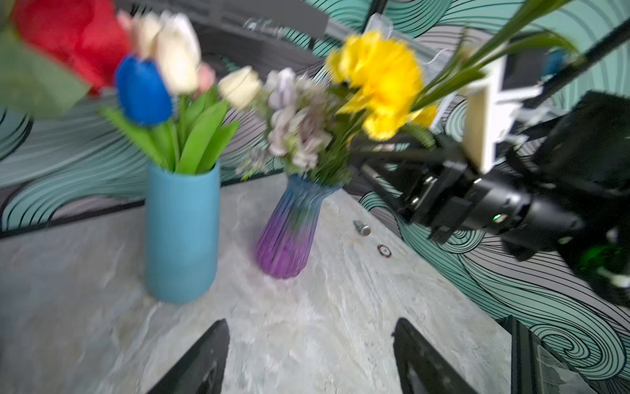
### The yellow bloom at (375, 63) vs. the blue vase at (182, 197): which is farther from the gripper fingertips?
blue vase

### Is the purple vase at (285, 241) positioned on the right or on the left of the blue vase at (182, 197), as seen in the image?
right

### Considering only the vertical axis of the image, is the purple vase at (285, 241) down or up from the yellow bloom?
down

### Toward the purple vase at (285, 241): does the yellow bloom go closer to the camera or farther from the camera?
farther

